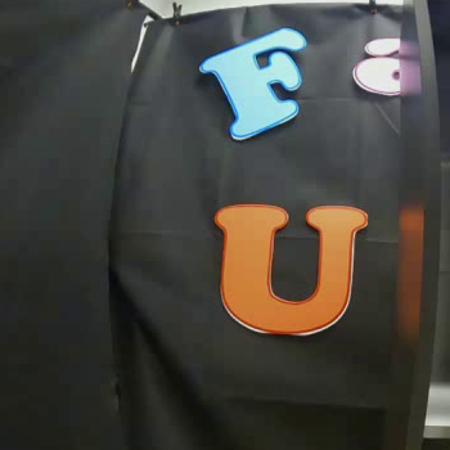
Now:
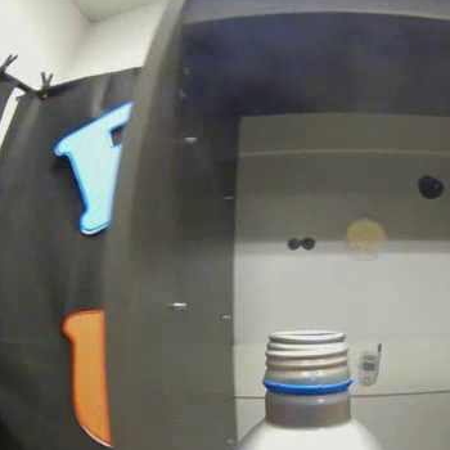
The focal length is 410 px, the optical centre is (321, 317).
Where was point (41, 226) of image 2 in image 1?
[189, 132]
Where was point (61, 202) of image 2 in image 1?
[209, 112]
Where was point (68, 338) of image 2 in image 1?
[220, 229]
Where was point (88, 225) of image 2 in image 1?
[238, 132]
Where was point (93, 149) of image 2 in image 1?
[239, 69]
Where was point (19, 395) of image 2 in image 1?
[162, 284]
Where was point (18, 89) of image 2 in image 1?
[149, 16]
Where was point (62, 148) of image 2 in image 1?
[207, 67]
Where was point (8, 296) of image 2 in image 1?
[154, 193]
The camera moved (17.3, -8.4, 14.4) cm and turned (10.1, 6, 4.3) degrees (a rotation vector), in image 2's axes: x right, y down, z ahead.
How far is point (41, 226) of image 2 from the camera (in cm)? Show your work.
Match in image 1: (189, 132)
Lens distortion: too large to triangulate
Estimated depth ≈ 69.8 cm
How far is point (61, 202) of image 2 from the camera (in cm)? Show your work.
Match in image 1: (209, 112)
Lens distortion: too large to triangulate
Estimated depth ≈ 71.0 cm
